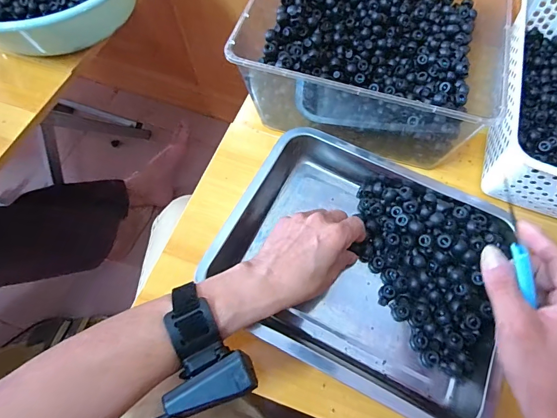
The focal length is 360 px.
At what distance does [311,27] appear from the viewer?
0.482m

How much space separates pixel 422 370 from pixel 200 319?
24.4 centimetres

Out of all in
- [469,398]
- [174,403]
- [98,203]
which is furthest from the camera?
[98,203]

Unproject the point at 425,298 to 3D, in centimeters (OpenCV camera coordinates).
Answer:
(16.4, 9.8, 39.6)

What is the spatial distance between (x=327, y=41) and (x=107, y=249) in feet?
2.100

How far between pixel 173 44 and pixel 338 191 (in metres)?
0.664

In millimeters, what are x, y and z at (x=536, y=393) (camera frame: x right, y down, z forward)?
(178, 127, 245)

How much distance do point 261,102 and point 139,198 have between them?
561 mm

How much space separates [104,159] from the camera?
3.779 ft

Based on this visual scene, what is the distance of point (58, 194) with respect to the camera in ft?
2.653

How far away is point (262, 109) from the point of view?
0.477 meters

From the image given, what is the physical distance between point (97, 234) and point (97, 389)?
59.1 cm

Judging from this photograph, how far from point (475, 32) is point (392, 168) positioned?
0.251 m

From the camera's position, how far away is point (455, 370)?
0.373 m

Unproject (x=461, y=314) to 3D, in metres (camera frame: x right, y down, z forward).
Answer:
(0.194, 0.110, 0.375)

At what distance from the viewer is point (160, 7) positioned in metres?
0.810

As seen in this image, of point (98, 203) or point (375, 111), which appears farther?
point (98, 203)

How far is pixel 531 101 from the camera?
0.486 metres

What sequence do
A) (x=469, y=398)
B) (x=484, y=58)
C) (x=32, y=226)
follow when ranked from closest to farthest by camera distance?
1. (x=469, y=398)
2. (x=484, y=58)
3. (x=32, y=226)

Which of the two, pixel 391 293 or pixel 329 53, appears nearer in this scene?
pixel 391 293

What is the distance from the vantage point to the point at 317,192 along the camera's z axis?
0.470 meters

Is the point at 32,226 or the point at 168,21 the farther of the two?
the point at 168,21

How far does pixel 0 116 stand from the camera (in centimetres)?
53.2
